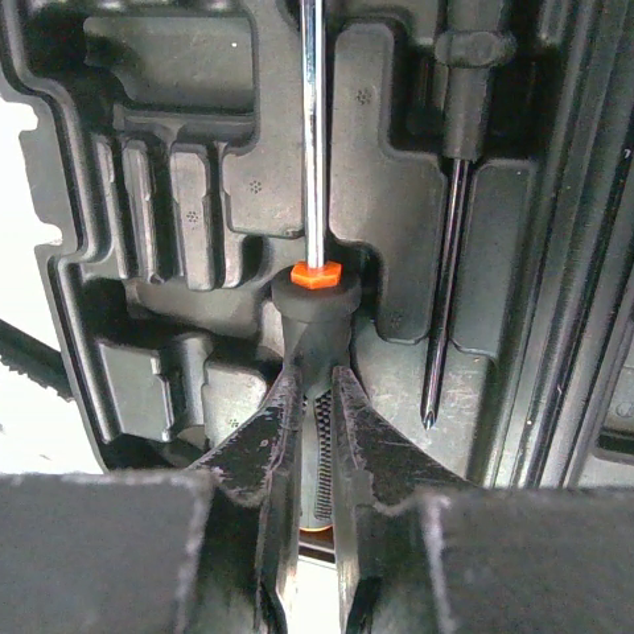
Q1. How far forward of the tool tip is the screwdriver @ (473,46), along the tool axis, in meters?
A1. 0.028 m

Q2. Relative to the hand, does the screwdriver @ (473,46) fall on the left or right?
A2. right

